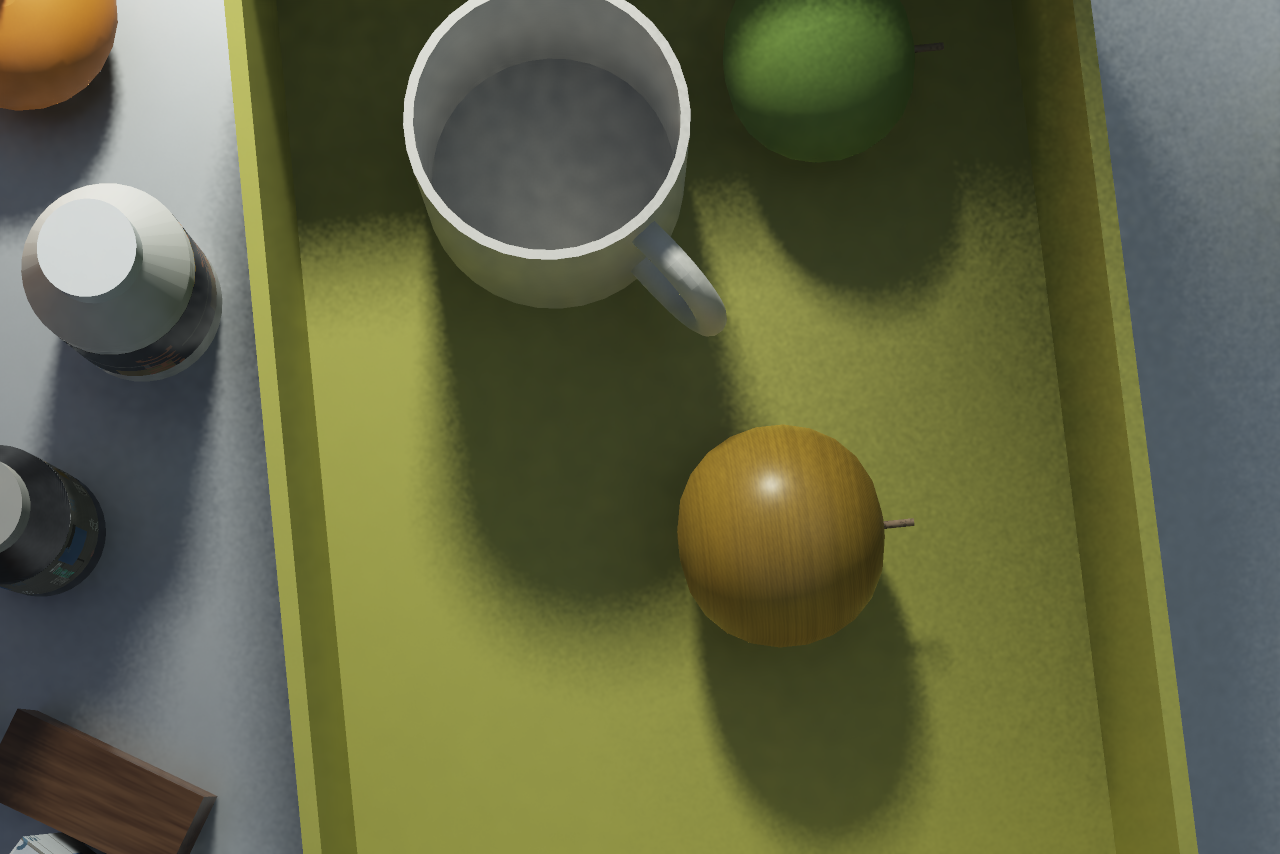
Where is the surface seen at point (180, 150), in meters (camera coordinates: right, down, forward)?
(-0.156, -0.094, 1.028)

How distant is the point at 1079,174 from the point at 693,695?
217mm

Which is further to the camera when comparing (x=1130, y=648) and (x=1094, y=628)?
(x=1094, y=628)

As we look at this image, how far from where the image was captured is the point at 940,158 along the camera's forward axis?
40.41 inches

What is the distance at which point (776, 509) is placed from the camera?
0.942 metres

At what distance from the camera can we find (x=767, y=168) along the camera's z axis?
3.365ft

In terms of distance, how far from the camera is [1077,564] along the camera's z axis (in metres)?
1.011

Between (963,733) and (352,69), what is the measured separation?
0.998ft

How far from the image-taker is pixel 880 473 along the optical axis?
3.327ft

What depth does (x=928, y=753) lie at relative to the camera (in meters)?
1.004

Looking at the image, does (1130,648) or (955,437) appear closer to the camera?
(1130,648)

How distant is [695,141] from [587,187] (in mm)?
40

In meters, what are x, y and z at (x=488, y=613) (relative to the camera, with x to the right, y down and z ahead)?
(-0.050, 0.062, 1.008)

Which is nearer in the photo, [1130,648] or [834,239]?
[1130,648]

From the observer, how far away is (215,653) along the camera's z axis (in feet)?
3.310

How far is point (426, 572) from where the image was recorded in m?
1.009

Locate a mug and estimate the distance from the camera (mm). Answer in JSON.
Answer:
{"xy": [557, 154], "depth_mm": 1022}

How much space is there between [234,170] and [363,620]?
0.523 ft
